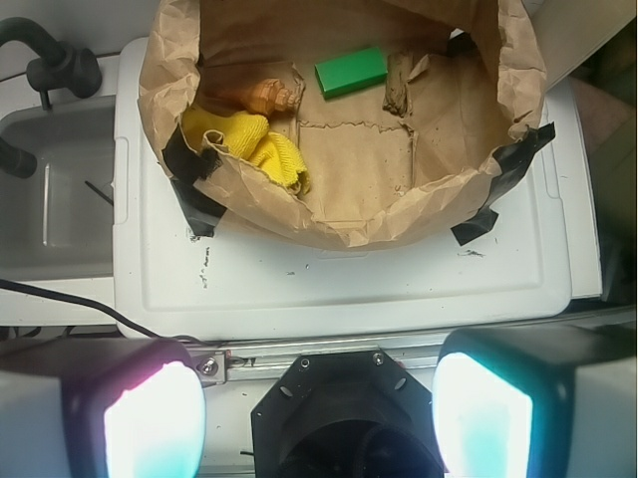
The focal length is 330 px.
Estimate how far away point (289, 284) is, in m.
0.289
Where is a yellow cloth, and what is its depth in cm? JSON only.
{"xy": [251, 141], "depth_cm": 26.8}
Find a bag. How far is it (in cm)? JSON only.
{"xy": [395, 179], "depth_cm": 29.6}
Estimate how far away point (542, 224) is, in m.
0.288
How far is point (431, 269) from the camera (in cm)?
28.7
